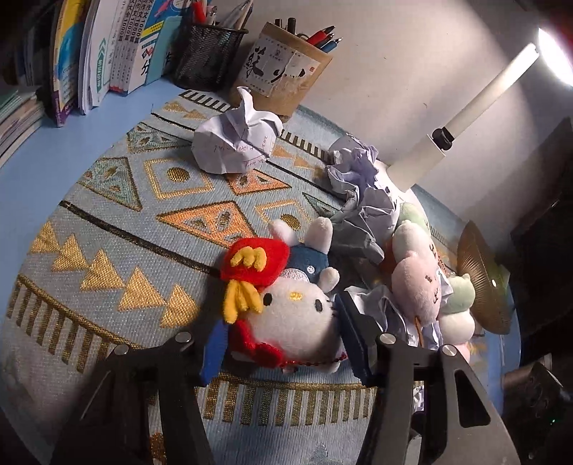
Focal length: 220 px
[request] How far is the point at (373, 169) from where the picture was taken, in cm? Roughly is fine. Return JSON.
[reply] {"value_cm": 21}
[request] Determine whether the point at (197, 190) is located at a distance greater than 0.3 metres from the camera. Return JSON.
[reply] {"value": false}
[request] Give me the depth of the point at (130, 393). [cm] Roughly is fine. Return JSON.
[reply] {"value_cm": 4}
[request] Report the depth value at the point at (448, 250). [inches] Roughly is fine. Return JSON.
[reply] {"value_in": 15}
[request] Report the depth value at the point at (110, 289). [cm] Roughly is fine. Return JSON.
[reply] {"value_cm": 9}
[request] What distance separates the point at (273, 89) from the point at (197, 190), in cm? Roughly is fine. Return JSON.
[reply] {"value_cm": 16}
